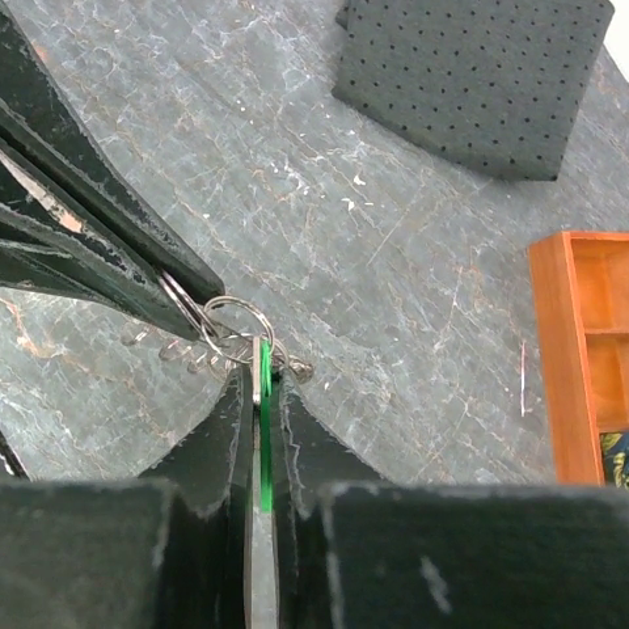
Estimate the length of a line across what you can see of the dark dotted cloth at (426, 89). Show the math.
Real size: about 23.7 cm
Endpoints: (334, 89), (583, 89)
Size in the image = 583 - 334 = 249 px
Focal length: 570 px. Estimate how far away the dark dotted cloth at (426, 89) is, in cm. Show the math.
Distance from the camera = focal length * real size / size in the image = 570 * 23.7 / 249 = 54.3 cm
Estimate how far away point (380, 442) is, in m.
0.465
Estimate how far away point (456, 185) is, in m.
0.527
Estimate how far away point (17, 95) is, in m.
0.108
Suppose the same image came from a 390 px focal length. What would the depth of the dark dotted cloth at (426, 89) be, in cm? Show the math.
Distance from the camera = focal length * real size / size in the image = 390 * 23.7 / 249 = 37.1 cm
